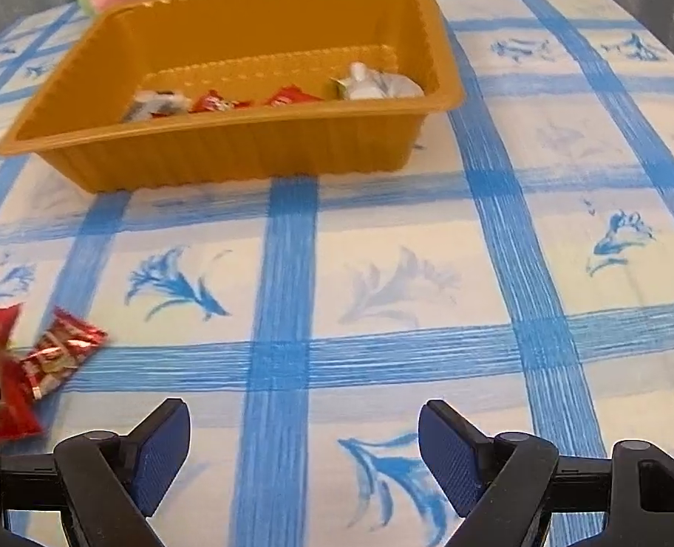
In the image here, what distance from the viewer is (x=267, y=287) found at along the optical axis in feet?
0.88

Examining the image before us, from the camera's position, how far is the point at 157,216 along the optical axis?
0.31 metres

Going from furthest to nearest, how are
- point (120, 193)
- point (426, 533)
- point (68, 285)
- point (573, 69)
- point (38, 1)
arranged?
point (38, 1)
point (573, 69)
point (120, 193)
point (68, 285)
point (426, 533)

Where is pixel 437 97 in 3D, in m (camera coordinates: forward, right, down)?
(0.256, 0.049, -0.086)

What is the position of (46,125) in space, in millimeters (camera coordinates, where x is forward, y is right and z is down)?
(317, -188, -98)

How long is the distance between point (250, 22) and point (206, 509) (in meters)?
0.37

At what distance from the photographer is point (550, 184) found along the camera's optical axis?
0.973ft

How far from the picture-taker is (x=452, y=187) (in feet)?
0.99

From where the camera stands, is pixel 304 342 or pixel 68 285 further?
pixel 68 285

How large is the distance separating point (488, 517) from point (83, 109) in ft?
1.25

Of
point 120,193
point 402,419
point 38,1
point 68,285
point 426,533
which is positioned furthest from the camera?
point 38,1

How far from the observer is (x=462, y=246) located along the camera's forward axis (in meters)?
0.27

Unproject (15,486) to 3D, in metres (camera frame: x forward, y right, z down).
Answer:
(0.074, -0.051, 0.035)

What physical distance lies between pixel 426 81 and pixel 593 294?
5.89 inches

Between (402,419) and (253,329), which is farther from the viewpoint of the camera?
(253,329)

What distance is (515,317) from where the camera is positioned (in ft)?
0.78

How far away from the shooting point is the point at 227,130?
28.1 centimetres

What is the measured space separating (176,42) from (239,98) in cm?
9.4

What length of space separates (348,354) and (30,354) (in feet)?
0.48

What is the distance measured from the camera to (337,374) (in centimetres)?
23.0

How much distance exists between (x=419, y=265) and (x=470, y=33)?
0.27 metres

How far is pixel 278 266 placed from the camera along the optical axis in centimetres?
27.6
